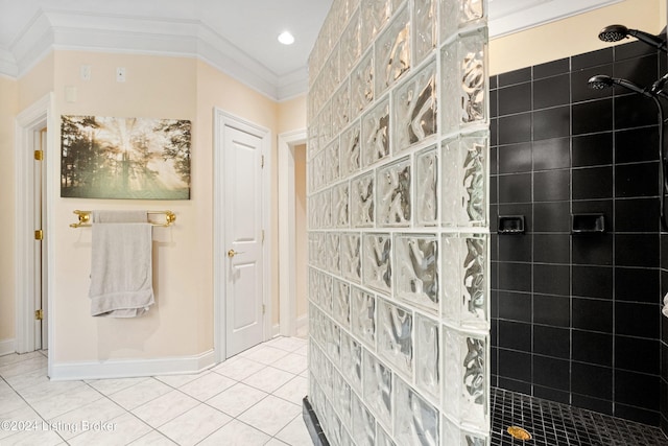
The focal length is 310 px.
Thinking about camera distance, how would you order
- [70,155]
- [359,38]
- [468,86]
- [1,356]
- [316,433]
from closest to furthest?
[468,86] < [359,38] < [316,433] < [70,155] < [1,356]

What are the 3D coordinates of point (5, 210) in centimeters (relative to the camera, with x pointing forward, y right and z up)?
(251, -269, 10)

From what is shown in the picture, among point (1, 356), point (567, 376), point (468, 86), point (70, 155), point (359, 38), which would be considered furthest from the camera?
point (1, 356)

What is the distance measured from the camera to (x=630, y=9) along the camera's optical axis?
158cm

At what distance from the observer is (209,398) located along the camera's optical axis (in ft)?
6.26

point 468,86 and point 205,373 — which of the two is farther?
point 205,373

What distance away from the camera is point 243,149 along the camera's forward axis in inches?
106

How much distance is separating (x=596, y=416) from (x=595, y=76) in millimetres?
1775

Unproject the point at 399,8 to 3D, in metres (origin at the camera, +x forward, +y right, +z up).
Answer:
(0.74, 0.16, 0.52)

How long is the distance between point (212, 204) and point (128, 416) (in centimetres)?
142

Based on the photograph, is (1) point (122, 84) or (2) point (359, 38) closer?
(2) point (359, 38)

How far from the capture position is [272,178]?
2992 mm

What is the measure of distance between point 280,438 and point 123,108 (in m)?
2.36

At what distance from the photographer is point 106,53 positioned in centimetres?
217

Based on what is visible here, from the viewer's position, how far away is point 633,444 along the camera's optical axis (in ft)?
4.68

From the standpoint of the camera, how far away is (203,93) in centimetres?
233

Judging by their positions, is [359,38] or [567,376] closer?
[359,38]

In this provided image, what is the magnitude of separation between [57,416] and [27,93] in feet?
8.02

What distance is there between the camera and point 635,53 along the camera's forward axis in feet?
5.18

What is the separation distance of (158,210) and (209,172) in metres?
0.46

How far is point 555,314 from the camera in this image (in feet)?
5.89

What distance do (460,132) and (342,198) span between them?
2.01ft

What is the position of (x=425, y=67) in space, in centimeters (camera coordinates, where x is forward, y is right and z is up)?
(65, 19, 33)
